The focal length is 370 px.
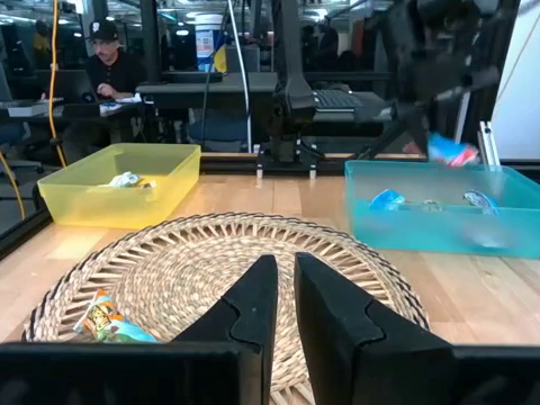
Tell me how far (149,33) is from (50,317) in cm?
96.4

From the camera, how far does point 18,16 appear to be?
293.4 cm

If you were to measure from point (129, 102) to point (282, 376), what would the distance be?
211.3 cm

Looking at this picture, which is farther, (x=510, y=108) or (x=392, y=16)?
(x=510, y=108)

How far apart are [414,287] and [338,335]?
37.7 centimetres

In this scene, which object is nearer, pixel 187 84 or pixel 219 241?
pixel 219 241

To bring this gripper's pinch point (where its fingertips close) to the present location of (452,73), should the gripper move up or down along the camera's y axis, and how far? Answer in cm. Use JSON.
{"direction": "up", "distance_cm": 17.9}

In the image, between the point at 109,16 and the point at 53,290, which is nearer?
the point at 53,290

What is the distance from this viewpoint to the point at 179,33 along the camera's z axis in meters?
2.043

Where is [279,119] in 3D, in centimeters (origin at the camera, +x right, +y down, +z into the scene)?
(1.8, -16.2, 71.9)

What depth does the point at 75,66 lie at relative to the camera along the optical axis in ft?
7.665

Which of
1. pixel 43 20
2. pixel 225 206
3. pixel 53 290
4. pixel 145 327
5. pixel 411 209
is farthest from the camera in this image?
pixel 43 20

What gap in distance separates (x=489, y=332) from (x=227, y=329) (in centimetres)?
36.5

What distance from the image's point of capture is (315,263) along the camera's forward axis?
96mm

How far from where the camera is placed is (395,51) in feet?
1.632

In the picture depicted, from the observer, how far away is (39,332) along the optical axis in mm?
315

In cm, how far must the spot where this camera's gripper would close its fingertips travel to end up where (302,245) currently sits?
37.0

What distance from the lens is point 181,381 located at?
0.034 metres

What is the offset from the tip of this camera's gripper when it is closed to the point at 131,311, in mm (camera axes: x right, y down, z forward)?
(-140, 86, 238)

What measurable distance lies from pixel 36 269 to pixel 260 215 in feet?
0.989

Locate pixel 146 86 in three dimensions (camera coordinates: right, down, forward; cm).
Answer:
(-37.1, -35.0, 107.6)

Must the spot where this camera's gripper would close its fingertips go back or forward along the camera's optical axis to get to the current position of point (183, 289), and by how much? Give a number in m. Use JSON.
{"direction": "forward", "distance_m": 0.271}

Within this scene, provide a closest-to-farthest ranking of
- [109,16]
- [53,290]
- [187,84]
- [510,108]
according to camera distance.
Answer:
[53,290] → [187,84] → [109,16] → [510,108]

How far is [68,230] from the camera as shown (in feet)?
1.712

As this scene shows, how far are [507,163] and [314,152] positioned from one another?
0.418 metres

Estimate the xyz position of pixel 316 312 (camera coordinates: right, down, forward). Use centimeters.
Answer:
(1.0, 2.4, 8.0)

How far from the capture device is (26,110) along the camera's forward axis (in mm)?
1852
